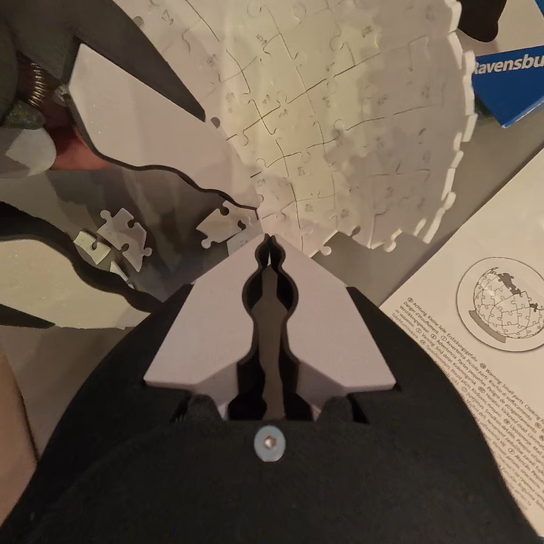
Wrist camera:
<question>Is it more than 4 centimetres from the camera to pixel (295, 265)?</question>
<answer>Yep</answer>
<question>i need the depth for pixel (23, 51)
Roughly is fine. Use a full sentence.</question>
<answer>The camera sees pixel (23, 51) at a depth of 6 centimetres.</answer>
<question>I wonder if pixel (523, 224) is further away from the camera than pixel (137, 305).</question>
<answer>Yep</answer>
<question>Could you tell me how far apart pixel (523, 224) and pixel (122, 150) really are? Roughly is fine. Use a full sentence.</question>
<answer>The estimated distance from pixel (122, 150) to pixel (523, 224) is 20 centimetres.</answer>
<question>pixel (122, 150) further from lens than pixel (77, 320)</question>
<answer>Nope</answer>
